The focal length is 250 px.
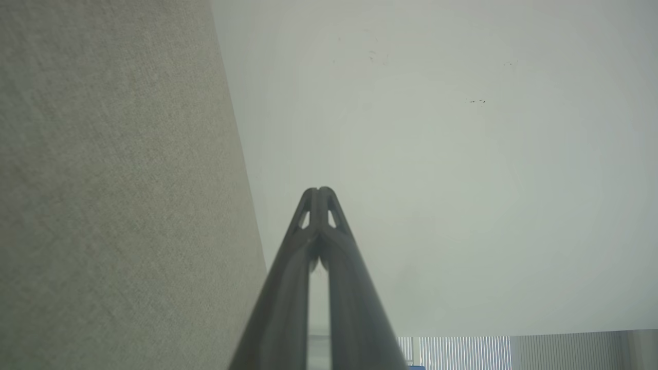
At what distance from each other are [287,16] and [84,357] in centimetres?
52.8

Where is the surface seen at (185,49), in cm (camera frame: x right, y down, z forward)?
(-12.9, -11.9, 22.9)

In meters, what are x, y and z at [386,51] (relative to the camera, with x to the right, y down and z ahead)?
(0.117, -0.243, 0.478)

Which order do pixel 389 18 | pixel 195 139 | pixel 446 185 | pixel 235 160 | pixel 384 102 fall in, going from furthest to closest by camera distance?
pixel 446 185 > pixel 384 102 > pixel 389 18 > pixel 235 160 > pixel 195 139

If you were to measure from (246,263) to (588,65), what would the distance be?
0.729m

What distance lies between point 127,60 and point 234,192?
0.205m

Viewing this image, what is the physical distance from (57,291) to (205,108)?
0.638ft

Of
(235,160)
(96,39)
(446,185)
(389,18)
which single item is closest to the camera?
(96,39)

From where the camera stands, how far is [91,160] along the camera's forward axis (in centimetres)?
14.1

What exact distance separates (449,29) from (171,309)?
0.586 metres

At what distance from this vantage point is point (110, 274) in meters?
0.156

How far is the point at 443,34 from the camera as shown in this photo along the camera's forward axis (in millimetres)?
460

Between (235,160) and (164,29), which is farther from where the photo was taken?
(235,160)

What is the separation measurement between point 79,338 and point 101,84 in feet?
0.490

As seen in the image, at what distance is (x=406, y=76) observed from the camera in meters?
0.494

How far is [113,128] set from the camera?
6.06 inches

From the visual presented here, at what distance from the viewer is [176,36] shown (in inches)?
8.40

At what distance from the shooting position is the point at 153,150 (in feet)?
0.620

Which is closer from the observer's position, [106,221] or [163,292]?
[106,221]

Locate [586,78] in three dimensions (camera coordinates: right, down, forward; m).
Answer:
(0.517, -0.197, 0.468)

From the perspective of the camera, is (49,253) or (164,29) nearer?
(49,253)

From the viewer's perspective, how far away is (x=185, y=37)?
8.94 inches

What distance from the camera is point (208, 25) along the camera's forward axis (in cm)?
27.4
